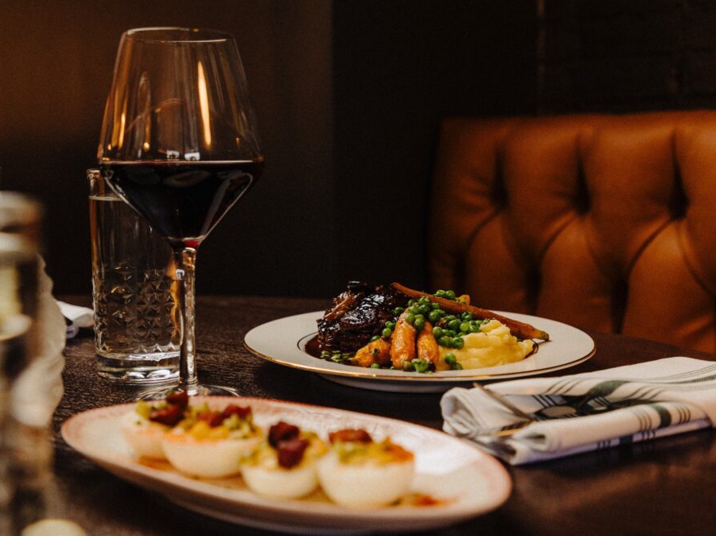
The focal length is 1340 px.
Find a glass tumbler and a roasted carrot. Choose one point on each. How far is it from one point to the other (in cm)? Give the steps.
Glass tumbler: pixel (131, 291), depth ≈ 99.7 cm
Roasted carrot: pixel (478, 315), depth ≈ 109.3 cm
Difference in the image plane ≈ 26.9 cm
Depth difference = 109.3 - 99.7 = 9.6 cm
Distance = √(difference in the image plane² + depth difference²) = √(26.9² + 9.6²) = 28.6 cm
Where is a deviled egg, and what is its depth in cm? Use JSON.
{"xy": [211, 441], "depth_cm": 71.2}
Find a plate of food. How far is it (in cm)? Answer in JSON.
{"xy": [415, 341], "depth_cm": 102.1}
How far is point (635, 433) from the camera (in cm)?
82.2
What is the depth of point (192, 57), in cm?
90.8
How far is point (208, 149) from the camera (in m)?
0.92
